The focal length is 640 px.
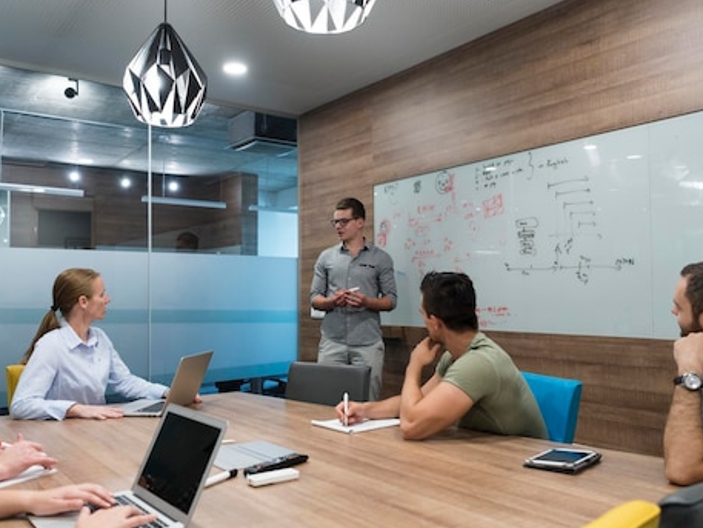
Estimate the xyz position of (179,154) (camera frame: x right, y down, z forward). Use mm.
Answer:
(-1396, -884, 5192)

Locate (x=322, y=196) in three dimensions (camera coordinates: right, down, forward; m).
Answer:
(-0.25, -0.57, 5.44)

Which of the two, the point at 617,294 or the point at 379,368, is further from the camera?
the point at 379,368

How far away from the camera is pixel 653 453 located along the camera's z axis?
10.4 ft

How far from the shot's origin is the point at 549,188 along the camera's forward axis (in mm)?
3671

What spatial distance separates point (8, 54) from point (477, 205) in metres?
3.31

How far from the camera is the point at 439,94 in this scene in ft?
14.4

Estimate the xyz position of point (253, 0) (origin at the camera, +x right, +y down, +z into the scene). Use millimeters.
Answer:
(-547, -1460, 3579)

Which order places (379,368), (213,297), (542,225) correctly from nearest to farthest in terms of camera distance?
(542,225) → (379,368) → (213,297)

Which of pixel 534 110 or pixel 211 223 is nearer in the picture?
pixel 534 110

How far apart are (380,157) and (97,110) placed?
2.25 metres

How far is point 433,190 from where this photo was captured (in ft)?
14.5

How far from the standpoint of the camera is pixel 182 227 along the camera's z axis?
516cm

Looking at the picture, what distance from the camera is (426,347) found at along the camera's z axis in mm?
2340

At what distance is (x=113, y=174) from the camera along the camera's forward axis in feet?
16.0

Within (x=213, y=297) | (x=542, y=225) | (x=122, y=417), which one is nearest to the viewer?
(x=122, y=417)

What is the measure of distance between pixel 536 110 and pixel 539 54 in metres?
0.32

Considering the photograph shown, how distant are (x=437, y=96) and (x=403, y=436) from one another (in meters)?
2.96

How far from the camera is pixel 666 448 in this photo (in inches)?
59.7

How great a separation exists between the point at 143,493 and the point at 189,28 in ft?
10.6

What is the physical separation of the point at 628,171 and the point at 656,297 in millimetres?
664

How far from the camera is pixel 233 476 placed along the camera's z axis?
5.40 feet

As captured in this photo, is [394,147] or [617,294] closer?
[617,294]
